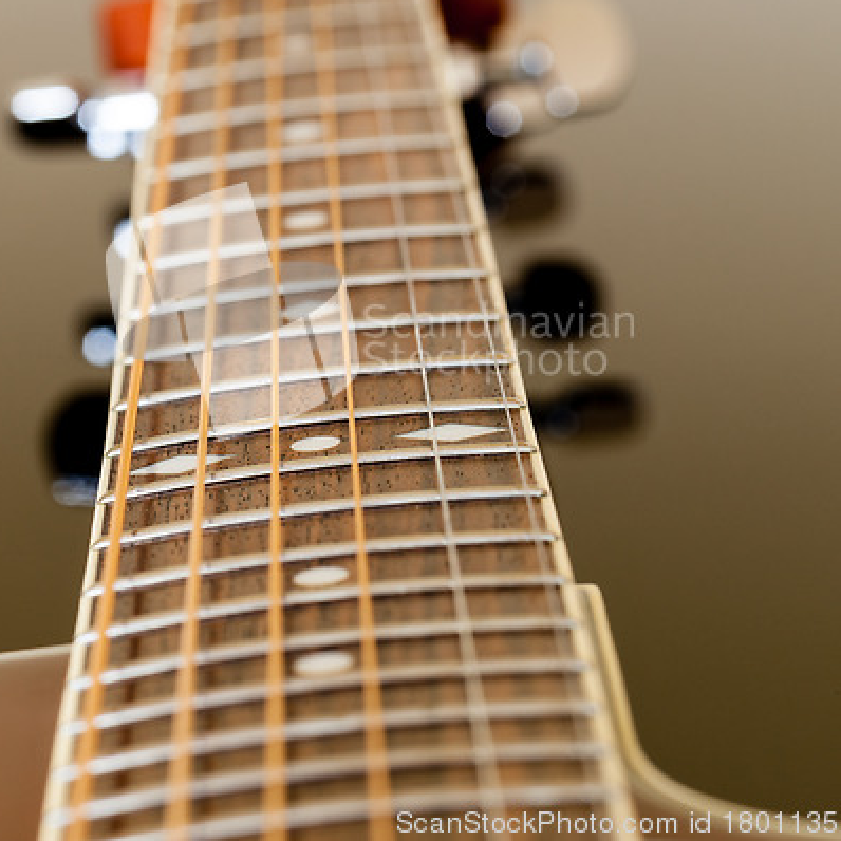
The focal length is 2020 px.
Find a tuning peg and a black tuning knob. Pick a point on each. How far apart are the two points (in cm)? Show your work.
Tuning peg: at (546, 68), depth: about 36.9 cm
Black tuning knob: at (77, 449), depth: about 35.0 cm
Difference across the image: about 10.8 cm
Depth difference = 36.9 - 35.0 = 1.9 cm
Distance = sqrt(difference across the image^2 + depth difference^2) = sqrt(10.8^2 + 1.9^2) = 11.0 cm
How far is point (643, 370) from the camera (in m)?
0.36
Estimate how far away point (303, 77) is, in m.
0.35
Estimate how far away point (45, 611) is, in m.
0.33
